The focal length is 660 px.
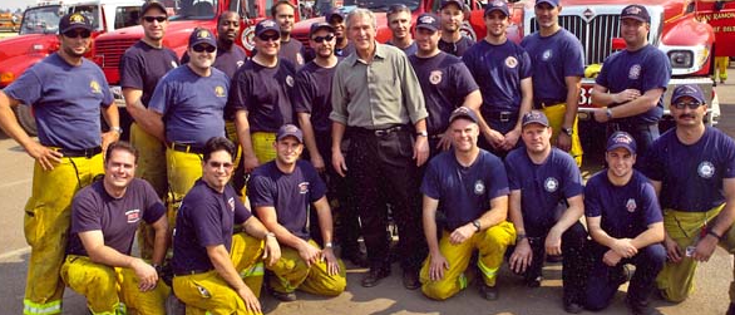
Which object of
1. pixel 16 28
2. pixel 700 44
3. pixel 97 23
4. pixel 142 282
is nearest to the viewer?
pixel 142 282

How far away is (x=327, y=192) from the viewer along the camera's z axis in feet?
16.9

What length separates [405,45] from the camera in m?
5.16

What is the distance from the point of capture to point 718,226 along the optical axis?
12.5 ft

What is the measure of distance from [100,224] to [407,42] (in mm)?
2597

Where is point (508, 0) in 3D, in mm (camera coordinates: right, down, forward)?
(1780, -1977, 8339)

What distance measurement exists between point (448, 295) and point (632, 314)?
1.13 metres

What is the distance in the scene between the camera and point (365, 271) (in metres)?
4.90

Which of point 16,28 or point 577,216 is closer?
point 577,216

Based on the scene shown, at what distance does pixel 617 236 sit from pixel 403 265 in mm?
1459

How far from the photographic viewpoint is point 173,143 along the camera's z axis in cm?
454

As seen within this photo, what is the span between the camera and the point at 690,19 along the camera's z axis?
280 inches

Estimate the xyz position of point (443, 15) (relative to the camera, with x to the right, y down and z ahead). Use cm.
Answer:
(61, -113, 529)

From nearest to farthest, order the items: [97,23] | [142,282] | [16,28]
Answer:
[142,282] < [97,23] < [16,28]

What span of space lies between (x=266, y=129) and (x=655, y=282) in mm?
2816

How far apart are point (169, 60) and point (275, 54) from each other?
2.87 ft

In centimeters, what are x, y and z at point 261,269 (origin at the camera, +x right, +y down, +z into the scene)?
(-68, 71, 425)

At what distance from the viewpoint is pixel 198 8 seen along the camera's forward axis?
33.9 feet

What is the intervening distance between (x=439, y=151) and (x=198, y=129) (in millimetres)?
1714

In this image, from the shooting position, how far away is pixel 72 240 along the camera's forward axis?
3.99 metres

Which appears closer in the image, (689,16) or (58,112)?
(58,112)

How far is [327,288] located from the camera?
14.5ft

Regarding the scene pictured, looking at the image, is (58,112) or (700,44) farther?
(700,44)
